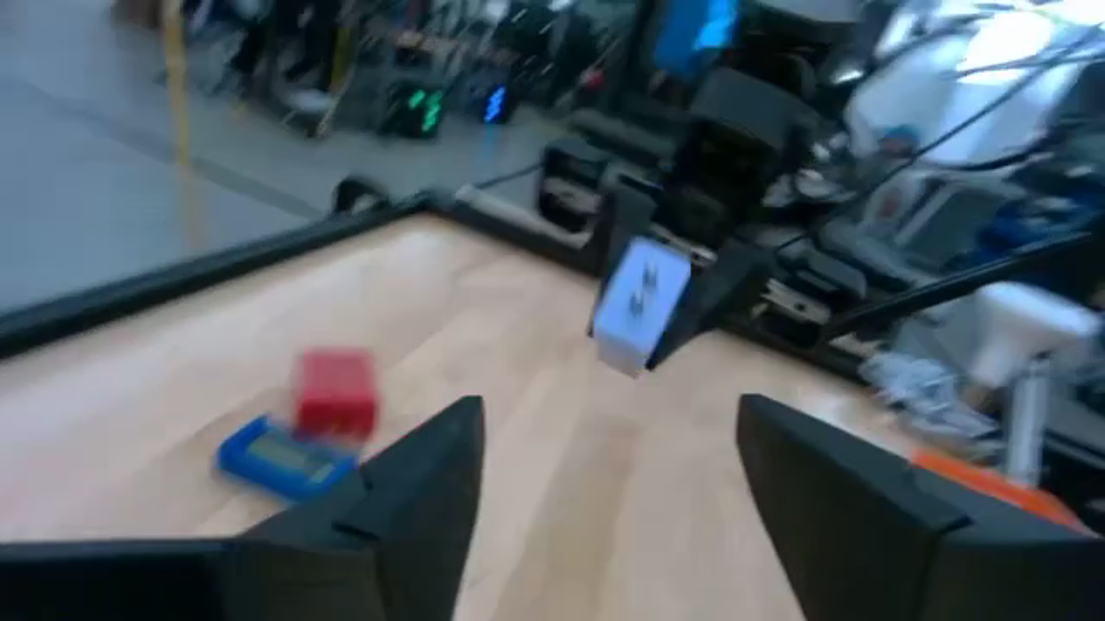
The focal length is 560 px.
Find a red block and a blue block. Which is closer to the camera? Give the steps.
Red block: at (335, 390), depth: about 33.1 cm
Blue block: at (643, 313), depth: about 20.6 cm
Depths: 20.6 < 33.1
Closer: blue block
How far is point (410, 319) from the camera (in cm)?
48.3
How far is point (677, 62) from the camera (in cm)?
105.0
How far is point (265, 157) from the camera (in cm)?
336.6
